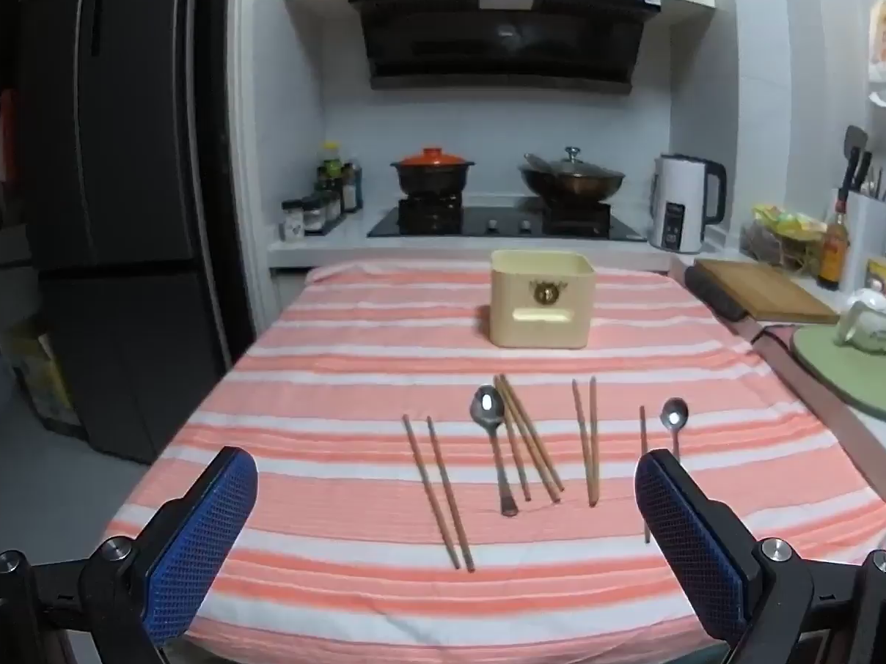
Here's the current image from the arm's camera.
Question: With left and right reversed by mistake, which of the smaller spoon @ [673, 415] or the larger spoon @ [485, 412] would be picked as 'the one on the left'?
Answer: the smaller spoon

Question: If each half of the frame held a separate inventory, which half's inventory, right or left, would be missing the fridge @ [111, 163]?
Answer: right

